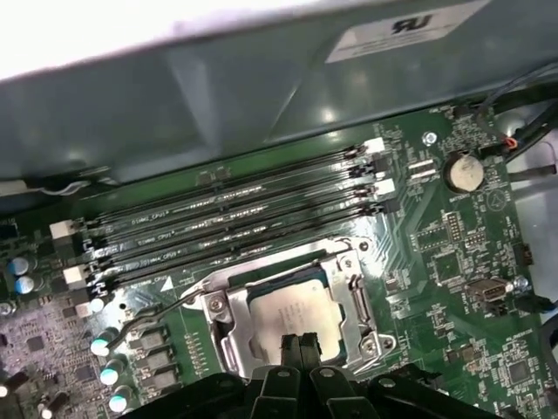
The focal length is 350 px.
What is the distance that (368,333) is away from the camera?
0.596 ft

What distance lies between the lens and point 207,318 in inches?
6.70

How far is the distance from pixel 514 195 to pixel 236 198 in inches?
6.91

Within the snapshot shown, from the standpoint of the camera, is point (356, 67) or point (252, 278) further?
point (252, 278)

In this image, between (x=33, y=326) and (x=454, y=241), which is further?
(x=454, y=241)

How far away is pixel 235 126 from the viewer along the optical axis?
0.12 m

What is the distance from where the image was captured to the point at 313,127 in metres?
0.16

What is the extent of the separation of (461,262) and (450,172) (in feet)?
0.17

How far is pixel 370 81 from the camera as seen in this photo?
0.10 m

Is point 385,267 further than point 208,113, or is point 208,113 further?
point 385,267

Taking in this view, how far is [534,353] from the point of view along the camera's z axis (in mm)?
204

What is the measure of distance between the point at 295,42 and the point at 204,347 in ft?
0.51

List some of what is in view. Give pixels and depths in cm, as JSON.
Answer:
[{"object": "motherboard socket", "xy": [357, 305], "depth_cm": 18.1}]

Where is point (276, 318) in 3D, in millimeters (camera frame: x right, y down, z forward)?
(0, 52, 172)

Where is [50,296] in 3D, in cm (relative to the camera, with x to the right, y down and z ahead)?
(-10.9, 4.0, 16.4)

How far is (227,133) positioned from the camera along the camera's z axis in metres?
0.12

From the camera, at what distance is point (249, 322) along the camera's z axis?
0.537 feet
